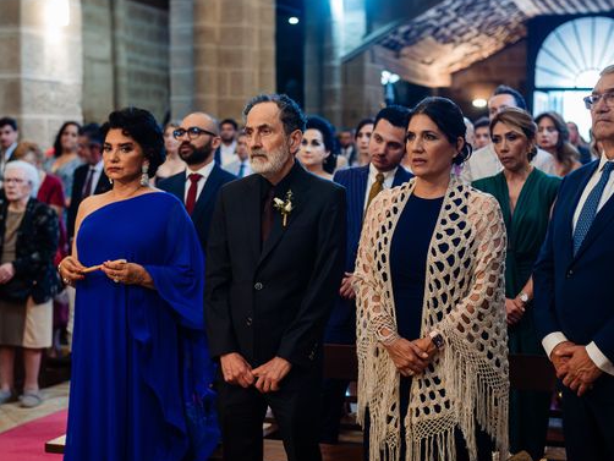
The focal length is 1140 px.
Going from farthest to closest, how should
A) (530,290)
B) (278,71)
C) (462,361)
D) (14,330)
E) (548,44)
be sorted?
(548,44)
(278,71)
(14,330)
(530,290)
(462,361)

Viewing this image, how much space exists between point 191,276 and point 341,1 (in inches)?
630

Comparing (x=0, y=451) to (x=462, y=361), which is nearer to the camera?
(x=462, y=361)

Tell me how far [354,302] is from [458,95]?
2186 cm

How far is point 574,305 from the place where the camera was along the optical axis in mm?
3538

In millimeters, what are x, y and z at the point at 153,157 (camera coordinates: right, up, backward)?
(-587, 281, -4379)

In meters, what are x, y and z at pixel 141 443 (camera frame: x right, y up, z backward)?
(-0.61, -0.78, -4.20)

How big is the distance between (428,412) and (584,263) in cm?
68

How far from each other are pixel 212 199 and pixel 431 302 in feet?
7.42

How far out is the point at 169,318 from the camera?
4380mm

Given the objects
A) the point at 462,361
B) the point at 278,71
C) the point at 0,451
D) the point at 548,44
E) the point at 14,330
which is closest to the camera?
the point at 462,361

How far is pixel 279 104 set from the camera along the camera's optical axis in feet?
13.4

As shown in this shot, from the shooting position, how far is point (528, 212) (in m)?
5.08

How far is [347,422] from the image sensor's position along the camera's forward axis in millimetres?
6289

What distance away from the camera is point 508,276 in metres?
5.14

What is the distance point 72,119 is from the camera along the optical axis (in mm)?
9929

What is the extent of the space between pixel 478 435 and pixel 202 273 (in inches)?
51.8

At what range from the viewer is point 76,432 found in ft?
13.7

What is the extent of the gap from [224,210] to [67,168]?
5.03 m

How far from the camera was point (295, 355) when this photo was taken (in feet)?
12.6

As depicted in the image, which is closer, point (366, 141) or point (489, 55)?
point (366, 141)

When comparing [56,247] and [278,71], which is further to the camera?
[278,71]

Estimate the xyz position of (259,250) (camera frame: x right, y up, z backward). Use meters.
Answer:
(-0.16, -0.07, -3.98)
